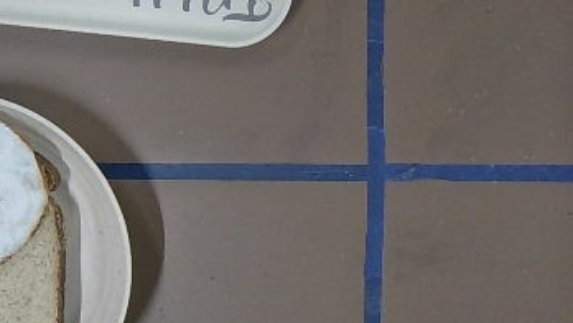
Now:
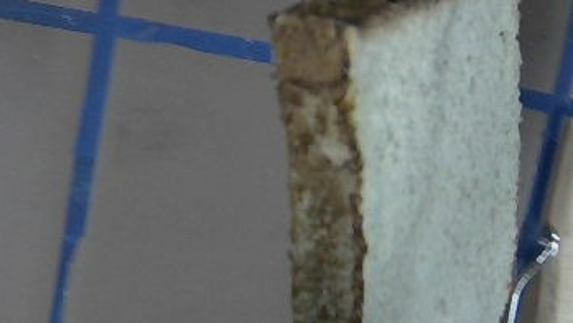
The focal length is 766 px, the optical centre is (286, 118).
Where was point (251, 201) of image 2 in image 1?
[514, 299]
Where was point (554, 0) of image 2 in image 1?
out of view
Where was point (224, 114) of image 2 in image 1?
[480, 229]
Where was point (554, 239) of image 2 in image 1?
out of view
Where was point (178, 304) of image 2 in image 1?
out of view
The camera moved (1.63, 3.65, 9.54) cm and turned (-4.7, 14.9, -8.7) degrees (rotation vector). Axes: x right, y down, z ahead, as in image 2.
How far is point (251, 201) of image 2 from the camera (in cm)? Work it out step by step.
In image 1: (514, 299)
Lens distortion: small
Without the rotation = (514, 299) rotated by (4.7, -14.9, 8.7) degrees = (284, 244)
Parallax in y = 244 - 201 = 43 px
Pixels from centre = 244 - 118 = 126 px
Depth = (focal length * move down - pixels from centre * move ahead) / parallax = (766 * 3.65 - 126 * 9.54) / 43 = (2795.9 - 1202.04) / 43 = 1593.86 / 43 = 37.1 cm
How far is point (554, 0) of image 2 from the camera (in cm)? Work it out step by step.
In image 1: out of view, so can't triangulate
Depth by eye: about 39.5 cm
